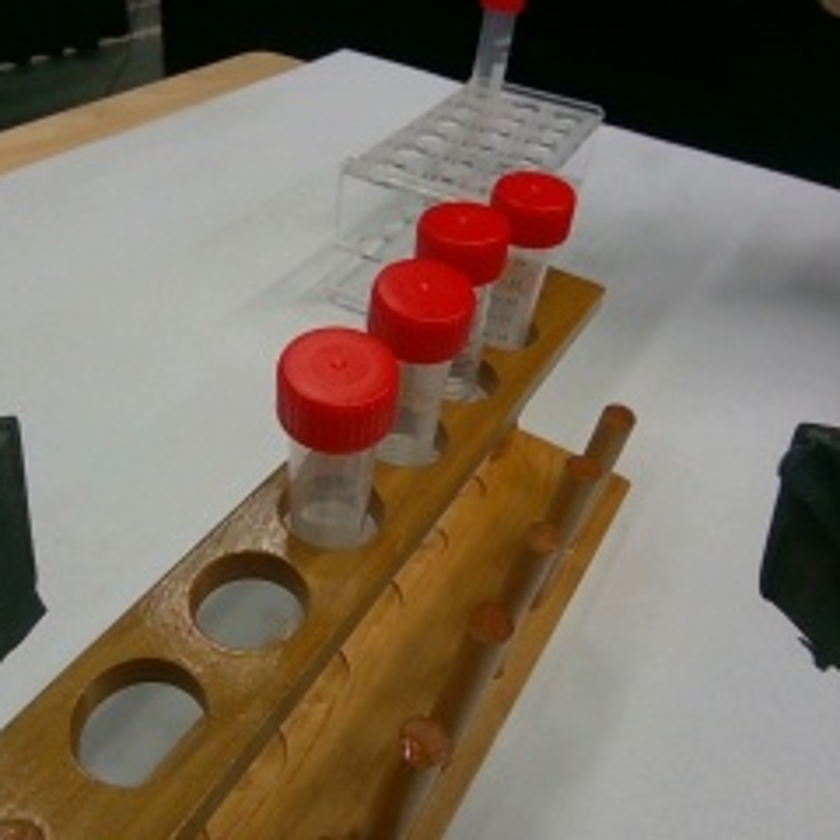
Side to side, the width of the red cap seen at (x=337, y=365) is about 0.8 inches.
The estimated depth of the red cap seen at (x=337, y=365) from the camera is 5.0 inches.
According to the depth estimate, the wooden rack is 7.8 inches from the camera.
